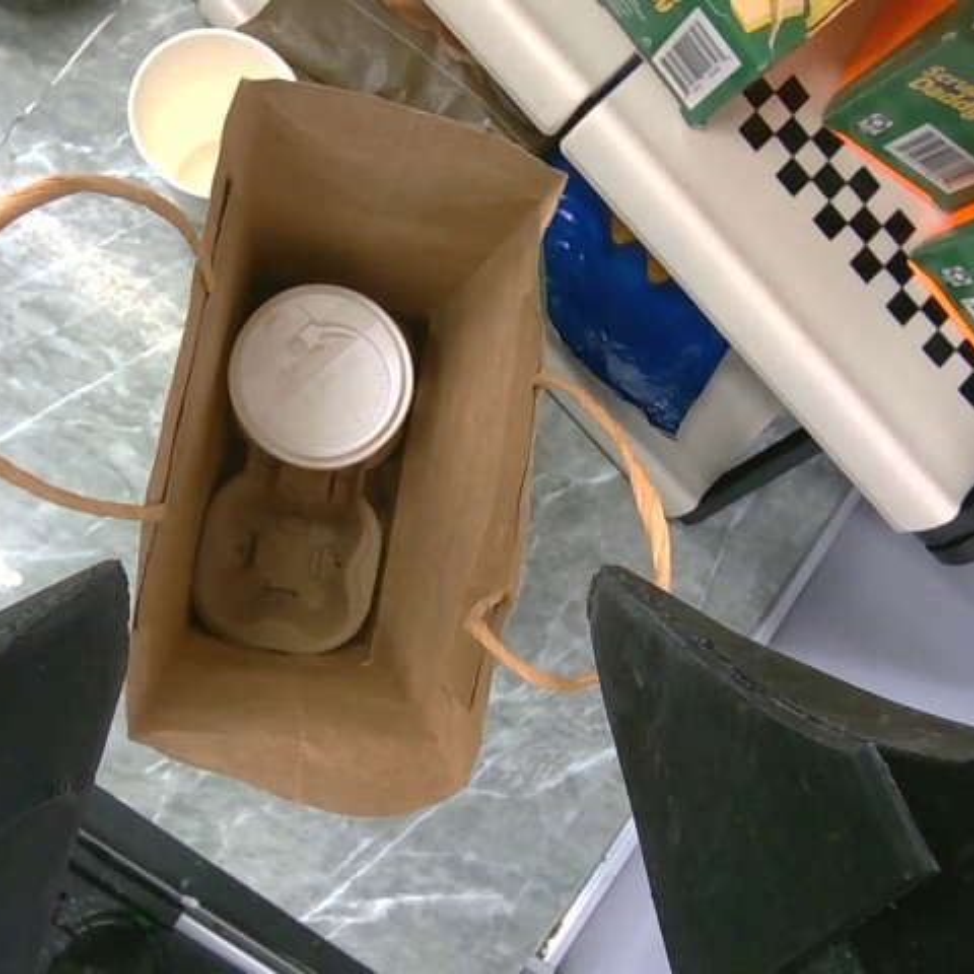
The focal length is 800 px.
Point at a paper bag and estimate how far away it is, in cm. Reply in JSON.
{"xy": [366, 193], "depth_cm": 31.6}
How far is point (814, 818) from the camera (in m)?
0.070
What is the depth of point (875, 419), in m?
0.332
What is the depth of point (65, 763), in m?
0.118
